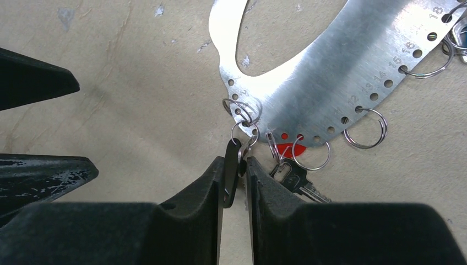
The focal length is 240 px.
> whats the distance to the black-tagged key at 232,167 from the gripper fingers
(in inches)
0.3in
